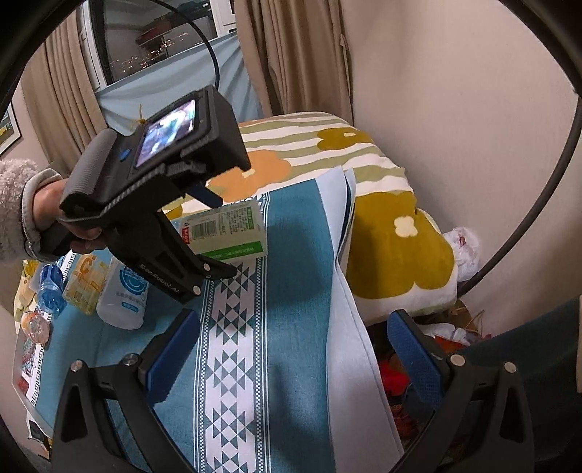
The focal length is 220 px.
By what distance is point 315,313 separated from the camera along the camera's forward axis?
7.82 inches

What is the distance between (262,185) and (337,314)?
58.1 centimetres

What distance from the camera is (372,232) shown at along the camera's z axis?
1.258ft

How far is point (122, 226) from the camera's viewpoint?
104 millimetres

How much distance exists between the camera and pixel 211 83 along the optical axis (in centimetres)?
104.8

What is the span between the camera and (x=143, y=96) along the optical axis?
3.161ft

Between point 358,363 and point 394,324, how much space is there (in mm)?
31

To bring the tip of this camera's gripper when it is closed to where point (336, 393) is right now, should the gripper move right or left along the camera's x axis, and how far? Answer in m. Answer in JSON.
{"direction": "right", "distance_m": 0.026}

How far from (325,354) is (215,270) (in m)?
0.12

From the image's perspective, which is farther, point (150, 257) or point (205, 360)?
point (205, 360)

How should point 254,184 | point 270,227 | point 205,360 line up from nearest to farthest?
point 205,360 < point 270,227 < point 254,184

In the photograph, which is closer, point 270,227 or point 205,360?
point 205,360

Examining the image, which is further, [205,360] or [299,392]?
[205,360]

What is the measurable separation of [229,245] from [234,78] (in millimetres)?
1375

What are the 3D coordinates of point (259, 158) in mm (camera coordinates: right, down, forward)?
(-118, -325, 760)

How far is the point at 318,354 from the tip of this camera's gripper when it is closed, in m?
0.07

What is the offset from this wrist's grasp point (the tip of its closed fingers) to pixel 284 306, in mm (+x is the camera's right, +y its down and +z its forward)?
(-7, 19, 79)

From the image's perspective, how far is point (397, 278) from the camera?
35.1cm

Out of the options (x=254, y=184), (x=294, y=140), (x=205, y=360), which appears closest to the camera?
(x=205, y=360)

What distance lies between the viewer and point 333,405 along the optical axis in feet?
0.37

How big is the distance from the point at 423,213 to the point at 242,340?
461 millimetres

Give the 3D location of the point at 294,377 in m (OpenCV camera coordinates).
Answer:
(0.003, 0.107, 0.164)

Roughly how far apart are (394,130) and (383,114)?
4.37 inches

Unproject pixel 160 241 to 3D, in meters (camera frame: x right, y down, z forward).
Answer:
(-0.090, -0.005, 0.135)

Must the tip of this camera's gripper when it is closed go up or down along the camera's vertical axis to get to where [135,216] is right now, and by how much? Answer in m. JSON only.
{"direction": "up", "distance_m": 0.055}

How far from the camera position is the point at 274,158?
74.8cm

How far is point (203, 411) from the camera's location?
0.15 metres
